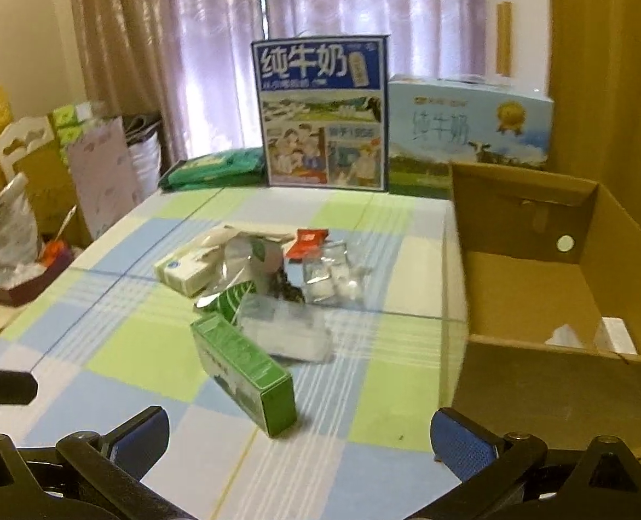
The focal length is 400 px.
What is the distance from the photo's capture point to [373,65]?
604 mm

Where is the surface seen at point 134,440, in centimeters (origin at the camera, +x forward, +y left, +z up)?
(8.8, 4.7, -4.4)

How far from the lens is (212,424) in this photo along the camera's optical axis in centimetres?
32.4

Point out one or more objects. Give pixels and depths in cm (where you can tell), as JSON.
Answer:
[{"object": "white medicine box", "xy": [186, 271], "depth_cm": 49.4}, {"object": "red packet", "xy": [307, 242], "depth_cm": 54.6}, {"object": "green box", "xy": [247, 372], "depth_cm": 30.2}, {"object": "open cardboard box", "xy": [575, 317]}]

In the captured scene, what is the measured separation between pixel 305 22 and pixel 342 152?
104.3cm

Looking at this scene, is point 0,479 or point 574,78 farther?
point 574,78

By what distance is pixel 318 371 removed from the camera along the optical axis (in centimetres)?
37.8

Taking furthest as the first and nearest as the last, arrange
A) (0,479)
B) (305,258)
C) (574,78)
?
(574,78) → (305,258) → (0,479)

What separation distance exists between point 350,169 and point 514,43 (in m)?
0.62

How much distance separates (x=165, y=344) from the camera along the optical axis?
415 mm

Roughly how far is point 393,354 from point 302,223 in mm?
301

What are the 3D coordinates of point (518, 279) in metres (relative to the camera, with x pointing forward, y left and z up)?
(0.487, -0.254, -0.018)

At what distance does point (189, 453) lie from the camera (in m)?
0.30

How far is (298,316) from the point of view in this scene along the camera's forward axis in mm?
409

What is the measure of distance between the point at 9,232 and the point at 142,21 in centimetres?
110.7

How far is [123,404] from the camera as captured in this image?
34.2 centimetres

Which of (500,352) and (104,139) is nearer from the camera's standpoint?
(500,352)

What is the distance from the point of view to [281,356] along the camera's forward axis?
39.6cm
